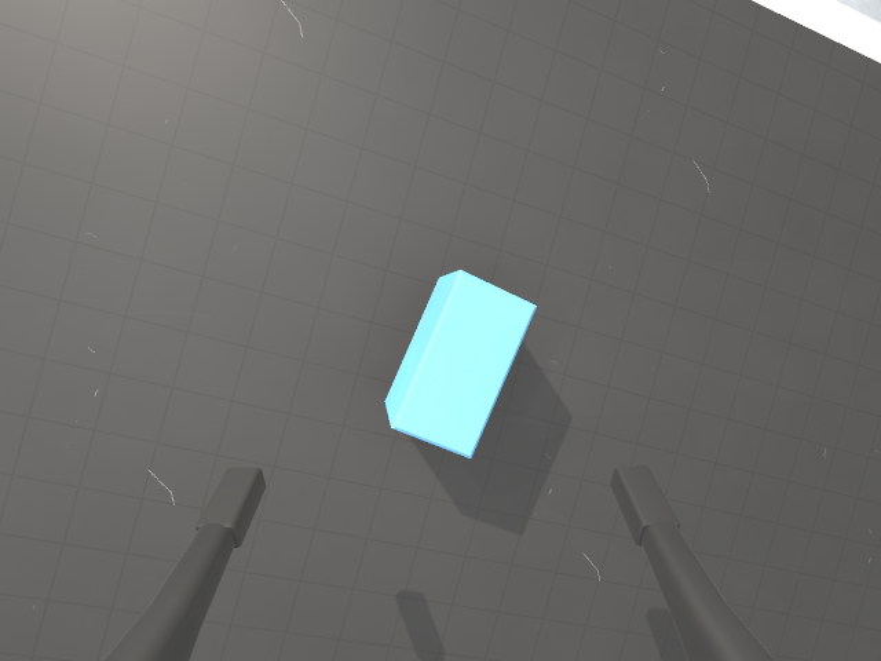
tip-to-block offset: Right: 0.007m, up: 0.011m, forward: 0.041m
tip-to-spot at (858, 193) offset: Right: 0.224m, up: 0.046m, forward: 0.151m
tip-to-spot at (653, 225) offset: Right: 0.105m, up: 0.037m, forward: 0.123m
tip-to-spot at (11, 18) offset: Left: 0.158m, up: 0.118m, forward: 0.112m
